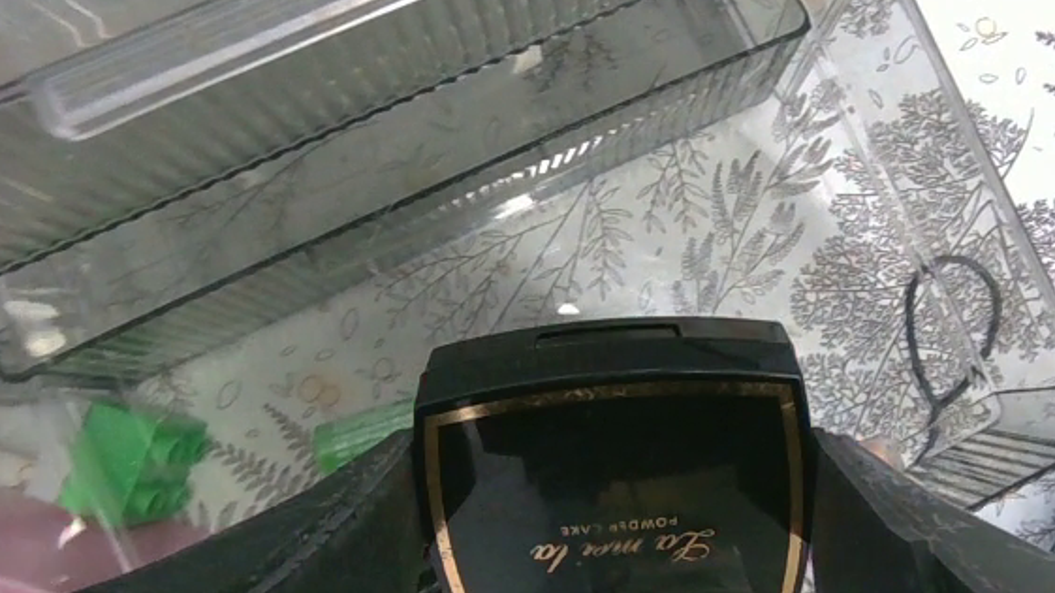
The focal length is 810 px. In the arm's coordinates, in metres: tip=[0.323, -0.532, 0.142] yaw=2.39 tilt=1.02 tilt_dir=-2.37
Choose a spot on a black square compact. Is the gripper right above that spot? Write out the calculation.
Black square compact: at (612, 520)
Going straight down, the gripper lands at: (629, 451)
Gap right in the image ≈ -0.003 m
Gap up in the image ≈ -0.011 m
Image right, in the arm's axes = (cos(yaw), sin(yaw)) = (cos(2.39), sin(2.39)) = (-0.731, 0.683)
Image up, in the arm's axes = (-sin(yaw), cos(yaw)) = (-0.683, -0.731)
Move = gap right × image right + gap up × image up = -0.003 × (-0.731, 0.683) + (-0.011) × (-0.683, -0.731) = (0.010, 0.006) m
Goal = tip + move = (0.323, -0.532) + (0.010, 0.006) = (0.333, -0.526) m
Length of the move = √(0.010² + 0.006²) = 0.012 m
Lined up (within 0.02 m)? 0.012 < 0.02, so yes
